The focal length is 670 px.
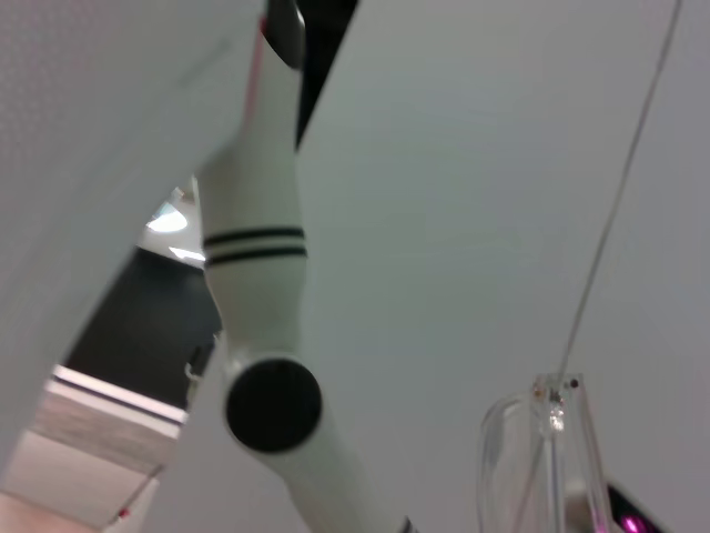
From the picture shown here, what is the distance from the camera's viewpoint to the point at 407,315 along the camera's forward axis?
0.72 meters

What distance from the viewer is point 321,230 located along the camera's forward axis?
747 millimetres

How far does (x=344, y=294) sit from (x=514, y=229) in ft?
0.66

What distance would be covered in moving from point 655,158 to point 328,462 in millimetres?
552

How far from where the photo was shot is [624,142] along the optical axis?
756mm

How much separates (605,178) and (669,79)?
0.465 ft

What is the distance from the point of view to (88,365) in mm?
3728

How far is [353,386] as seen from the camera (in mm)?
712

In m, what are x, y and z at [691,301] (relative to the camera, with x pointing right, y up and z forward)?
(0.347, -0.035, 0.717)

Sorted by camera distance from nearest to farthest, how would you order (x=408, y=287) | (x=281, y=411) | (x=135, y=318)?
(x=281, y=411) → (x=408, y=287) → (x=135, y=318)

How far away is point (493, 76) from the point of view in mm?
779

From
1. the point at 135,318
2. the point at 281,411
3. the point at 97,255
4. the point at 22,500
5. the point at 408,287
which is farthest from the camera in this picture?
the point at 135,318

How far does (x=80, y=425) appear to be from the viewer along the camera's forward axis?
3.13 m

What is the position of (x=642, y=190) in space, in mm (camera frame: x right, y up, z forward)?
(307, 86, 744)

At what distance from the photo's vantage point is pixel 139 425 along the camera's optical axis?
132.64 inches

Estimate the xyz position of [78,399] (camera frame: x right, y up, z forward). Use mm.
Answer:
(-1470, -674, 3502)

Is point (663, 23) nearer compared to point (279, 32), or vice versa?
point (279, 32)

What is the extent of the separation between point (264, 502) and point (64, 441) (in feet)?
8.31

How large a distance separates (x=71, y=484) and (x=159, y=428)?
0.91 meters

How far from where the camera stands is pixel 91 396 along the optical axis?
360.0 cm

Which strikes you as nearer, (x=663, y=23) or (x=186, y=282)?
(x=663, y=23)

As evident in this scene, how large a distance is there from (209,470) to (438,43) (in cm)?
54.1

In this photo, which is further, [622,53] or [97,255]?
[622,53]
